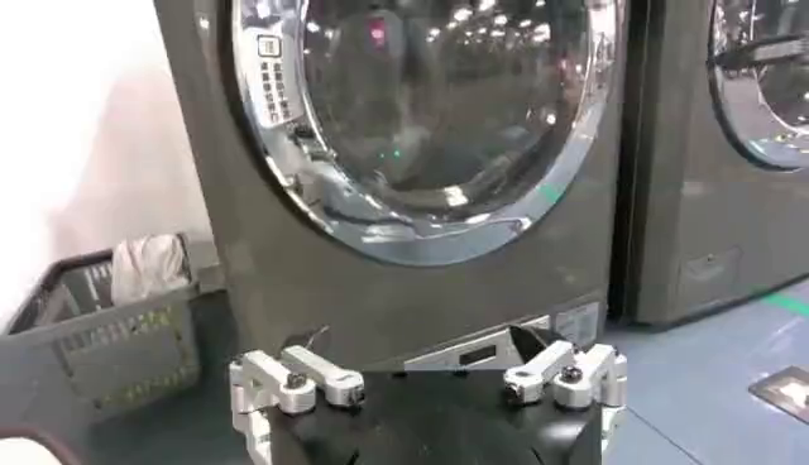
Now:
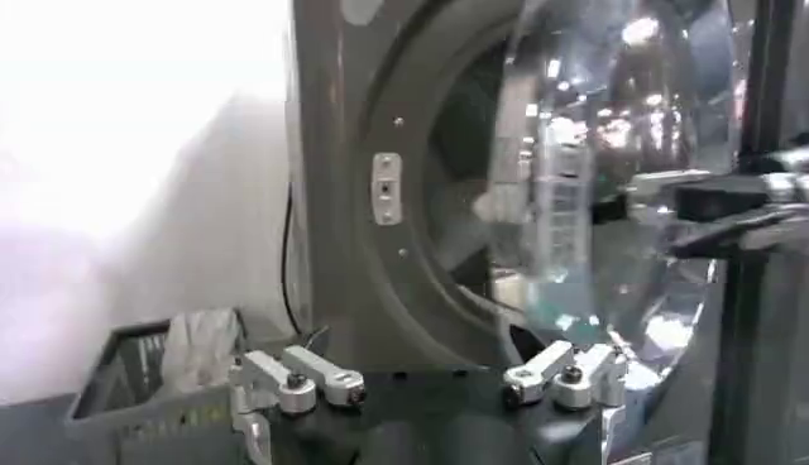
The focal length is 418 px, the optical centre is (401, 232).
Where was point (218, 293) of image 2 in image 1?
[162, 221]
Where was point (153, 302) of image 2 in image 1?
[96, 234]
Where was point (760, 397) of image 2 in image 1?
[649, 260]
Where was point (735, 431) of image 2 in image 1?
[629, 292]
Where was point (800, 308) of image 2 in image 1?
[683, 176]
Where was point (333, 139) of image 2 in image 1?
[189, 25]
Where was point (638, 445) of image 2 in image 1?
[536, 308]
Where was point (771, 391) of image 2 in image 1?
[658, 253]
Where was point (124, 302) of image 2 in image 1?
[65, 236]
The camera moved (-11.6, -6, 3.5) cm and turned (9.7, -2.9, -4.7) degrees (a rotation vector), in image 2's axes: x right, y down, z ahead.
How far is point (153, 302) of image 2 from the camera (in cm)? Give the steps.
Match in image 1: (96, 234)
Lens distortion: small
Without the rotation = (96, 234) rotated by (-9.7, 2.9, 4.7) degrees = (122, 280)
Parallax in x = 122 - 153 = -31 px
Pixels from centre = 122 - 401 = -279 px
Depth = (focal length × move right - pixels from centre × move ahead) / parallax = (418 × (-11.6) - (-279) × 3.5) / (-31) = (-4848.8 - (-976.5)) / (-31) = -3872.3 / (-31) = 124.9 cm
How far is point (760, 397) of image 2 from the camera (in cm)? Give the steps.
Match in image 1: (649, 260)
Lens distortion: small
Without the rotation = (649, 260) rotated by (-9.7, 2.9, 4.7) degrees = (681, 357)
Parallax in x = 681 - 760 = -79 px
Pixels from centre = 681 - 401 = 280 px
Depth = (focal length × move right - pixels from centre × move ahead) / parallax = (418 × (-11.6) - 280 × 3.5) / (-79) = (-4848.8 - 980) / (-79) = -5828.8 / (-79) = 73.8 cm
